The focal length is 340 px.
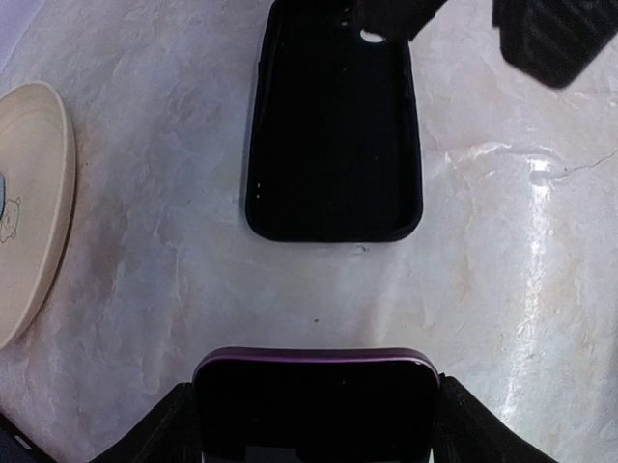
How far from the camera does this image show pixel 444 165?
0.487 ft

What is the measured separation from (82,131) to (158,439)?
20.5 cm

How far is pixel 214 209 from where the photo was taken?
0.16m

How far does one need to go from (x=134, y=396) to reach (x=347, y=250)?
132 millimetres

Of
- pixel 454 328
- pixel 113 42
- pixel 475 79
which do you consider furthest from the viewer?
pixel 113 42

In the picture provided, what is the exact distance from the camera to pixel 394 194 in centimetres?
14.5

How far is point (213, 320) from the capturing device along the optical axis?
0.489 feet

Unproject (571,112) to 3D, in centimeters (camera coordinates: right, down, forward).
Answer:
(14.6, -6.7, 14.4)

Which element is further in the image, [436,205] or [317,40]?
[317,40]

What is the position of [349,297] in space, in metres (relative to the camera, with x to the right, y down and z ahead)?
(0.017, 0.028, 0.143)

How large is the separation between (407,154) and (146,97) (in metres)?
0.16

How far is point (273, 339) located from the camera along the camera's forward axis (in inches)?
5.65

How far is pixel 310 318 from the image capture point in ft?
0.47

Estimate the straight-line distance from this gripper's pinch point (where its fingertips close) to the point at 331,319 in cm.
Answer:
5.0

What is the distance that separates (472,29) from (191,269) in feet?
0.68

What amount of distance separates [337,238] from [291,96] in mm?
76

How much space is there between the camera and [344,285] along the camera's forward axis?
5.68 inches

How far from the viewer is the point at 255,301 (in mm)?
148

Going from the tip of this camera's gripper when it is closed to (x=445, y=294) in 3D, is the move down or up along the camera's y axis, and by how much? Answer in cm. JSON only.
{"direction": "up", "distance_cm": 2.4}

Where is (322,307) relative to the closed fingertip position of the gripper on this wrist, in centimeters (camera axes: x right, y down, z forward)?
(0.4, -1.9, 4.9)

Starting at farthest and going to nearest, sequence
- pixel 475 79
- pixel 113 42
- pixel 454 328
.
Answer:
1. pixel 113 42
2. pixel 475 79
3. pixel 454 328

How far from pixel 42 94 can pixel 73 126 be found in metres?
0.04

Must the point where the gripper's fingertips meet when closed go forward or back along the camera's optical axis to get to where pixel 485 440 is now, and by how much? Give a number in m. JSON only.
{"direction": "back", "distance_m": 0.036}

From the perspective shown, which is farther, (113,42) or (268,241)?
(113,42)

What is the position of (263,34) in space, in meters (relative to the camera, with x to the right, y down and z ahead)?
(-0.028, -0.118, 0.180)

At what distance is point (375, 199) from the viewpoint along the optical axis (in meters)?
0.15

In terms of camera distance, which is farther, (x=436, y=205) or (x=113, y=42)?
(x=113, y=42)
